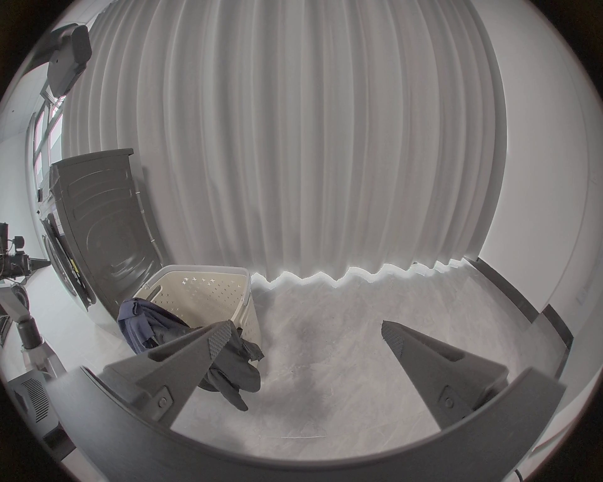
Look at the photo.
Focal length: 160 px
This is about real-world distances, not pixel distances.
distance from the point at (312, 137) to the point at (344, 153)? 15.2 cm
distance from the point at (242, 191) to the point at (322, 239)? 47.0 cm
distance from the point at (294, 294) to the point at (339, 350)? 38.3 cm
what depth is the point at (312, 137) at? 61.4 cm
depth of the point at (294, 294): 86.6 cm
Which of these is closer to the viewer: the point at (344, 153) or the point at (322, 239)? The point at (344, 153)
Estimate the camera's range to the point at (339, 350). 56.9 cm
